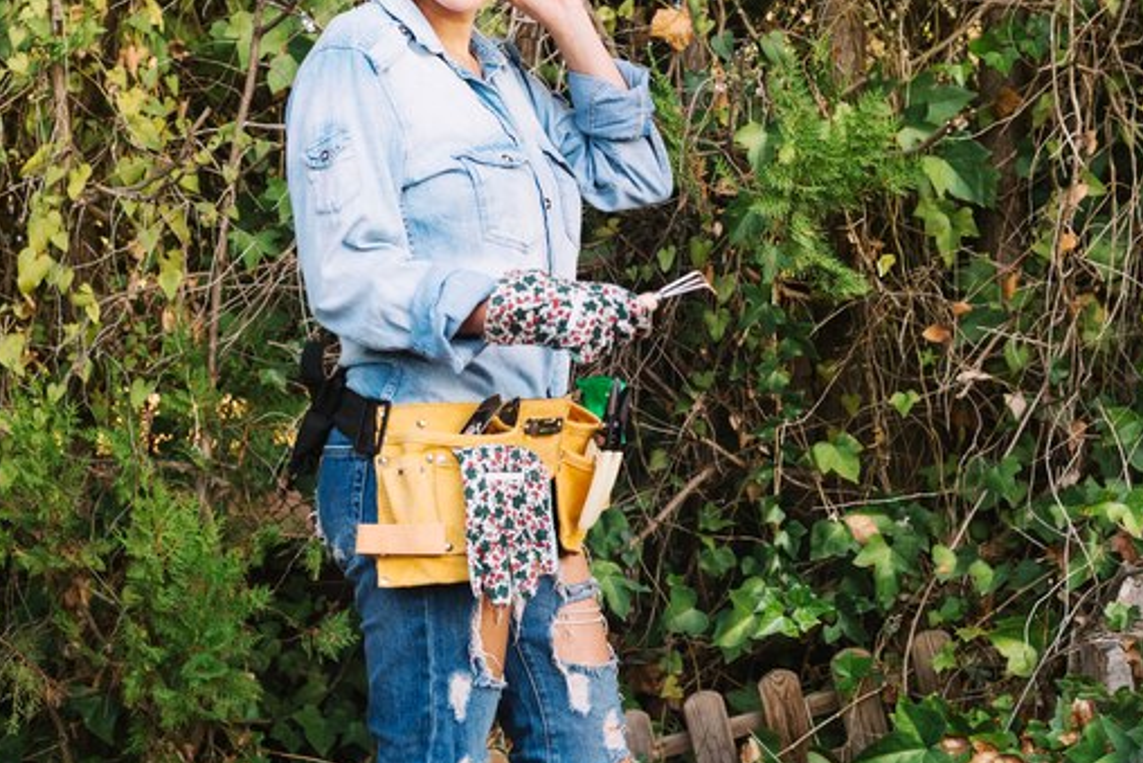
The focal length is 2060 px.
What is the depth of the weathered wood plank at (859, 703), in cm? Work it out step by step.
Opposite edges: (849, 647), (863, 750)
Physical size ≈ 18.2 cm
Apparent size = √((863 - 849)² + (750 - 647)²) = 104 px
Depth = focal length · physical size / apparent size = 2060 · 18.2 / 104 = 360.5 cm
